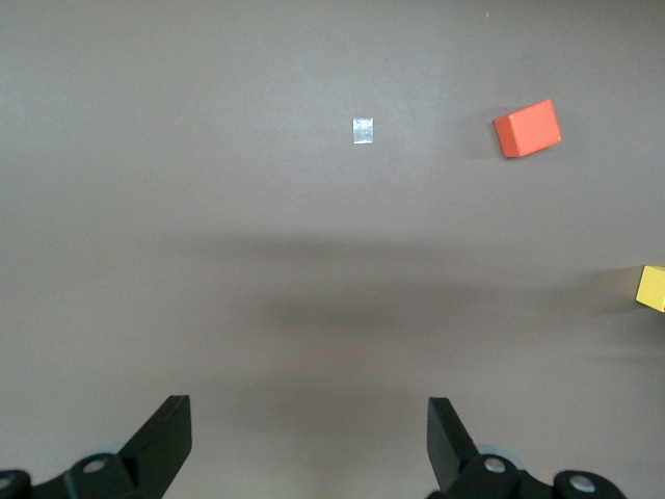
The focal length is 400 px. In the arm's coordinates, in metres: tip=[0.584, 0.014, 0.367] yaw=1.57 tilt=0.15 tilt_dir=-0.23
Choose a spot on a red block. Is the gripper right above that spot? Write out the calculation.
Red block: at (527, 130)
Where the gripper would land: (337, 236)
Offset right in the image ≈ 0.219 m
Offset up in the image ≈ 0.126 m
Image right, in the arm's axes = (cos(yaw), sin(yaw)) = (cos(1.57), sin(1.57)) = (0.001, 1.000)
Image up, in the arm's axes = (-sin(yaw), cos(yaw)) = (-1.000, 0.001)
Move = offset right * image right + offset up * image up = 0.219 * (0.001, 1.000) + 0.126 * (-1.000, 0.001) = (-0.126, 0.219) m
New position = tip + move = (0.584, 0.014) + (-0.126, 0.219) = (0.458, 0.233) m
Distance to move = sqrt((-0.126)^2 + 0.219^2) = 0.253 m
Lined up (within 0.02 m)? 0.253 >= 0.02, so no
